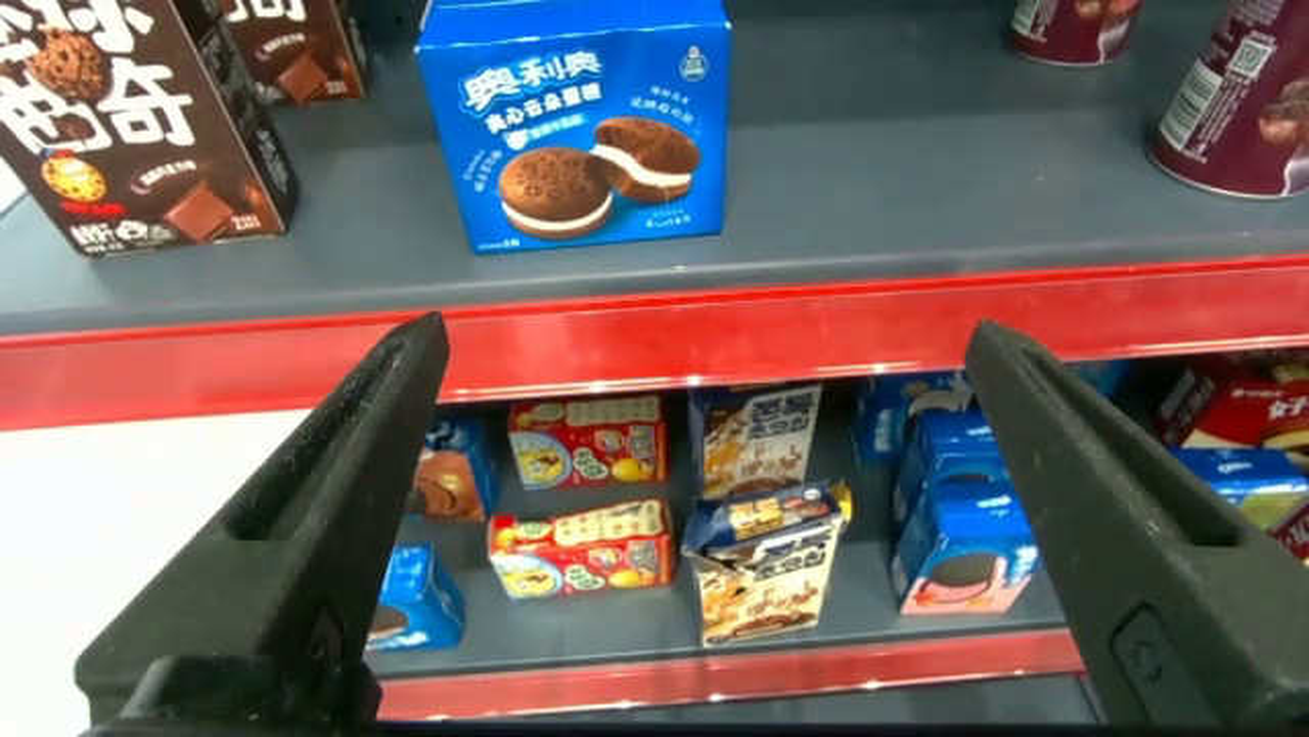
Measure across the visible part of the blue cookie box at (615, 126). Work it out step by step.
Physical span ≈ 10.8 cm
Edge pixels: (438, 126), (727, 126)
Span in the image = 727 - 438 = 289 px
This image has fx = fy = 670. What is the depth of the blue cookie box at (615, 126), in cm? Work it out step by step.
Distance from the camera = focal length × physical span / span in the image = 670 × 10.8 / 289 = 25.0 cm
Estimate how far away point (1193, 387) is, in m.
0.606
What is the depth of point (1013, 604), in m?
0.586
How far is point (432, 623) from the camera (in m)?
0.553
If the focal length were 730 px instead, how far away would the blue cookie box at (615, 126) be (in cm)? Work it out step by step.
Distance from the camera = focal length × physical span / span in the image = 730 × 10.8 / 289 = 27.3 cm
